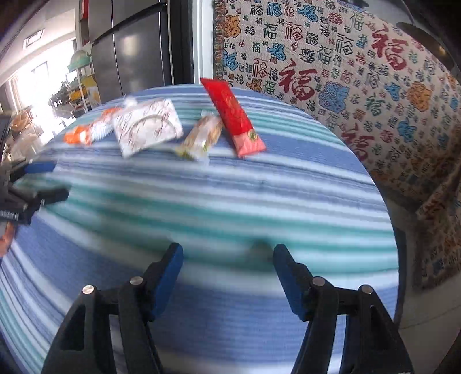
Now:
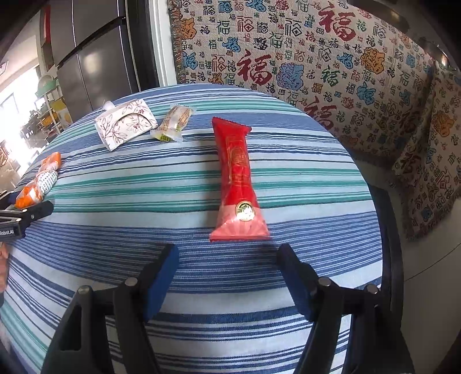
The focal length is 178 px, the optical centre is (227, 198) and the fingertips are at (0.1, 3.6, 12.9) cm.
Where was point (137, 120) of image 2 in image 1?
[160, 124]
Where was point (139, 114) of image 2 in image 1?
[163, 117]
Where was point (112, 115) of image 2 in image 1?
[132, 114]
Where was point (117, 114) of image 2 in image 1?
[138, 113]
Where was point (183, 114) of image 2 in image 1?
[215, 127]
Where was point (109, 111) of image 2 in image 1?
[130, 108]
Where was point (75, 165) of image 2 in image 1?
[85, 162]
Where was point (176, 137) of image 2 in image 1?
[202, 157]
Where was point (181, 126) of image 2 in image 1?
[210, 143]
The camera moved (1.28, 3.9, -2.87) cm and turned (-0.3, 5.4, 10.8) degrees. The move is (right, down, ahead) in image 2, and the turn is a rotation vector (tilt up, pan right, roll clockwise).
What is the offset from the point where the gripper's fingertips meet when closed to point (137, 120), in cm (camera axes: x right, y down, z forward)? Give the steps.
In image 1: (160, 124)
Lens distortion: too large to triangulate
Depth ≈ 21.7 cm
Right of the camera ≈ -13.0 cm
Down from the camera ≈ -11.4 cm
From the fingertips = (right, down, depth) - fingertips = (-13.0, -11.4, 21.7) - (0.1, 3.6, 12.9) = (-13.1, -15.0, 8.8) cm
Would closing now pinch that exact spot? no
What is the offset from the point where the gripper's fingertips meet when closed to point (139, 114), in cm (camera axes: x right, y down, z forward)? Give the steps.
In image 1: (163, 117)
Lens distortion: too large to triangulate
Depth ≈ 21.5 cm
Right of the camera ≈ -12.8 cm
Down from the camera ≈ -12.3 cm
From the fingertips = (right, down, depth) - fingertips = (-12.8, -12.3, 21.5) - (0.1, 3.6, 12.9) = (-12.9, -15.9, 8.6) cm
Would closing now pinch that exact spot? no
